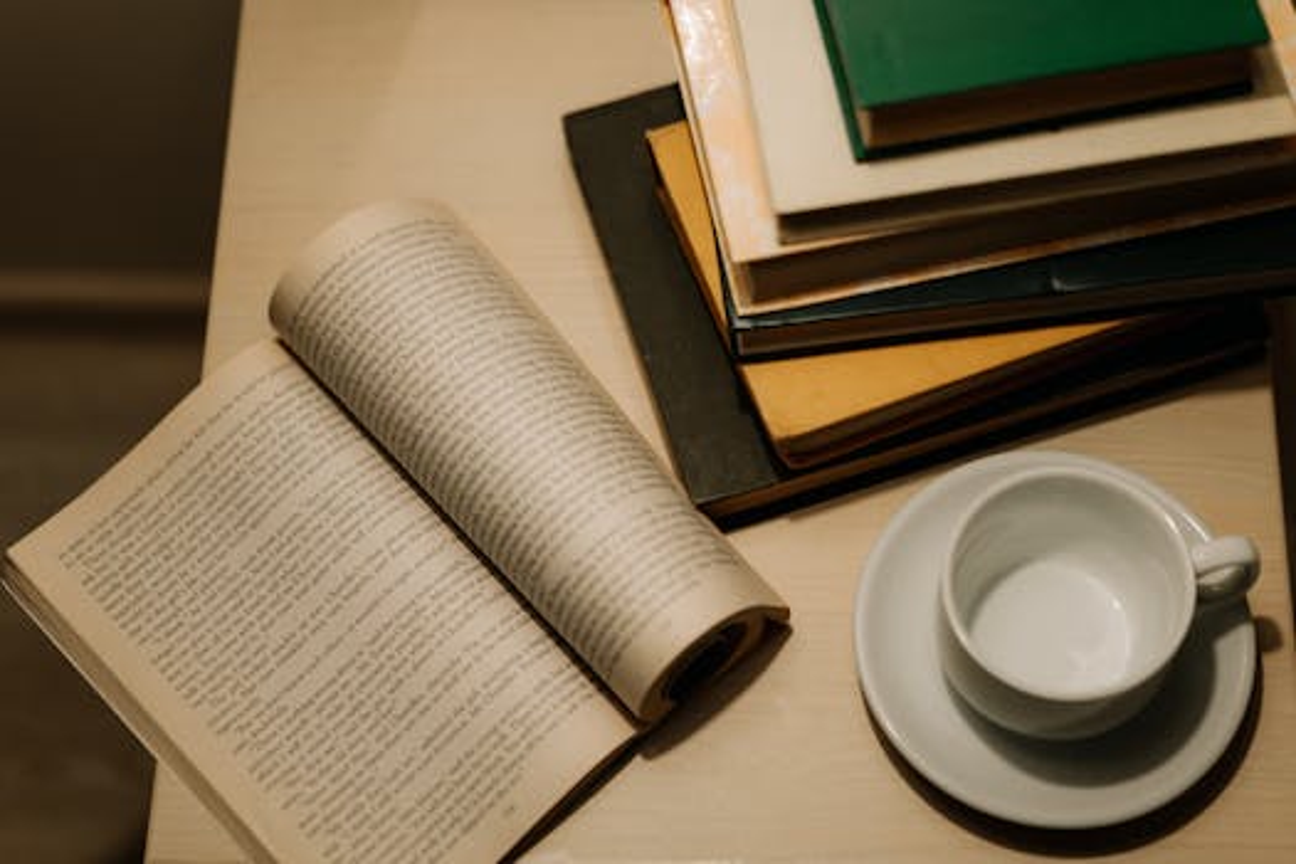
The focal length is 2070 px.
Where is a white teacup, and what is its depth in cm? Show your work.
Pixel: (1072, 598)
Edges: (941, 662), (1245, 539)
Apparent span = sqrt((1245 - 941)^2 + (662 - 539)^2) = 328 px
True span ≈ 11.6 cm
Distance from the camera = focal length * true span / apparent span = 2070 * 11.6 / 328 = 73.2 cm
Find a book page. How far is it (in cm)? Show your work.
Pixel: (519, 450)
Edges: (327, 233), (717, 667)
Apparent span = sqrt((717 - 327)^2 + (667 - 233)^2) = 583 px
True span ≈ 21.5 cm
Distance from the camera = focal length * true span / apparent span = 2070 * 21.5 / 583 = 76.3 cm
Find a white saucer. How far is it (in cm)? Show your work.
Pixel: (1018, 759)
Edges: (855, 601), (1210, 764)
Apparent span = sqrt((1210 - 855)^2 + (764 - 601)^2) = 391 px
True span ≈ 13.9 cm
Distance from the camera = focal length * true span / apparent span = 2070 * 13.9 / 391 = 73.6 cm
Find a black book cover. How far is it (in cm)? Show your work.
Pixel: (717, 391)
Edges: (618, 292), (1250, 356)
Apparent span = sqrt((1250 - 618)^2 + (356 - 292)^2) = 635 px
True span ≈ 24.5 cm
Distance from the camera = focal length * true span / apparent span = 2070 * 24.5 / 635 = 79.9 cm
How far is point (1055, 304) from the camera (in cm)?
77.2
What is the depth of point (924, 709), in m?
0.747
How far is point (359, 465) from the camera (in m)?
0.797
